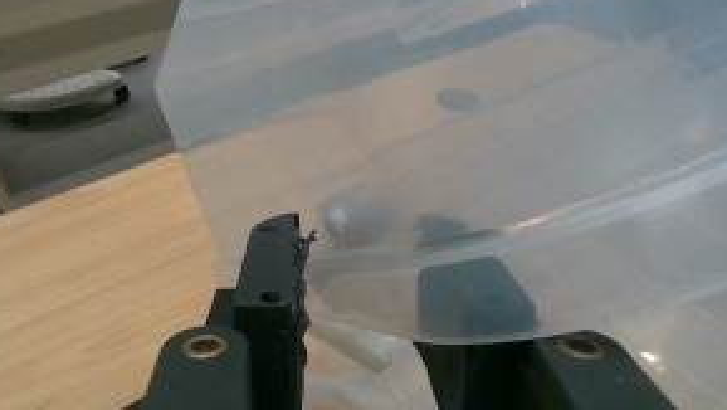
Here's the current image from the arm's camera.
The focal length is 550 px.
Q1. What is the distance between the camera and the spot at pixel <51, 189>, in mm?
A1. Looks like 1451mm.

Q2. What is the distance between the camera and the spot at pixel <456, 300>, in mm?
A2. Looks like 80mm.

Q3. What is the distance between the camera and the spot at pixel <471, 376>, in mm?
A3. Looks like 79mm.

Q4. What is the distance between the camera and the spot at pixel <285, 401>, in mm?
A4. Looks like 78mm.

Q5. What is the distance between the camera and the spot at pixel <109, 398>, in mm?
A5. Looks like 288mm.

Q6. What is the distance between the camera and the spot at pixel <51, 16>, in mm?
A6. Looks like 1191mm.

